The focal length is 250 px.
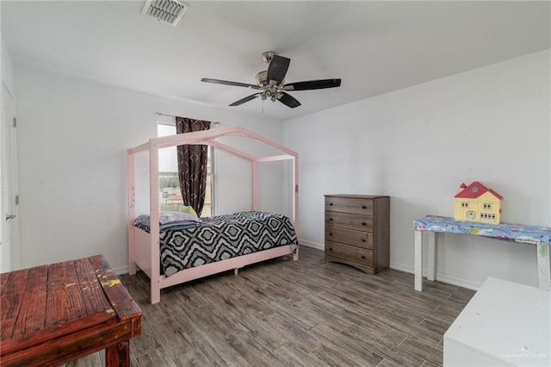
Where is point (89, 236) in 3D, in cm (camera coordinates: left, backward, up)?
(234, -313, -67)

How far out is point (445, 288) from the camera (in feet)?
9.55

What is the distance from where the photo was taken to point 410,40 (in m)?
2.22

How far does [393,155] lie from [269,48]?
231 cm

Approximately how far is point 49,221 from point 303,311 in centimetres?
303

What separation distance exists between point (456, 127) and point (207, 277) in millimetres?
3637

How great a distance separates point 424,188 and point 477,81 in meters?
1.34

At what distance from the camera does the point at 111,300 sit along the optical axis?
3.67ft

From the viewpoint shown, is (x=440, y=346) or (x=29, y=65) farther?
(x=29, y=65)

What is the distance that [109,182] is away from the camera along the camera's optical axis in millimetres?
3277

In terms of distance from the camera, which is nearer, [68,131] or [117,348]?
[117,348]

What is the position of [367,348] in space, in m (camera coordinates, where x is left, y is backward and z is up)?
(-0.70, -1.90, -1.26)

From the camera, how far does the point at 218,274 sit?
11.1 ft

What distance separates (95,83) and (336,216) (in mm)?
3688

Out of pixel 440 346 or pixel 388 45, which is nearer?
pixel 440 346

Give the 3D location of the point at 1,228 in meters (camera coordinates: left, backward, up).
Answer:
(2.14, -1.94, -0.35)

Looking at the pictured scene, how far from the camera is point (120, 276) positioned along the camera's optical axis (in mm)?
3266

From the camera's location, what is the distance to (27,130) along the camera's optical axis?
2.76m

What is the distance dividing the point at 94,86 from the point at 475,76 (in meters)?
4.58

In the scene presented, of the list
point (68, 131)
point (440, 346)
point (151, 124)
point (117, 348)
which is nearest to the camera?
point (117, 348)

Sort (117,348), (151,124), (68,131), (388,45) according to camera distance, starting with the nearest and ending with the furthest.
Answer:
(117,348) < (388,45) < (68,131) < (151,124)

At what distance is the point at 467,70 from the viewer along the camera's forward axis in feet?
9.36
